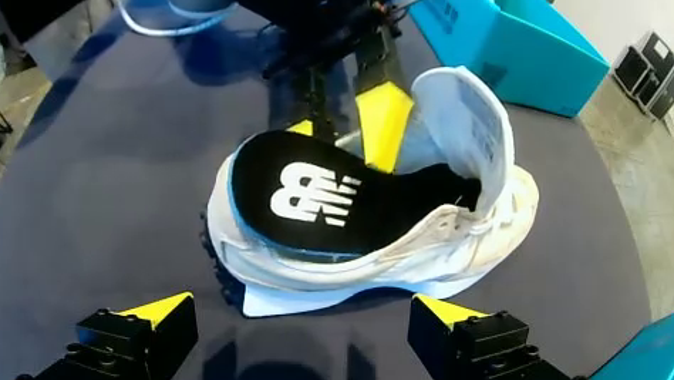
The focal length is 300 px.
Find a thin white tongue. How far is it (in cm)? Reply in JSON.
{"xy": [462, 114], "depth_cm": 13.5}
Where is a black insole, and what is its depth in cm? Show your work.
Position in the image: (339, 207)
Endpoints: (340, 254), (360, 159)
Span in pixels = √((360 − 340)² + (254 − 159)²) = 97 px
Physical span ≈ 4.8 cm
Depth = focal length × physical span / span in pixels = 300 × 4.8 / 97 = 14.8 cm
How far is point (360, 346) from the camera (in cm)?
20.2
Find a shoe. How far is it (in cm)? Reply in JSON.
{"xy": [314, 228], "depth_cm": 13.3}
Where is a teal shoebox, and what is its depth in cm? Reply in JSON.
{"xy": [514, 40], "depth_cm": 28.0}
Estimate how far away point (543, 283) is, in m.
0.229
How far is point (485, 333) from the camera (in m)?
0.076
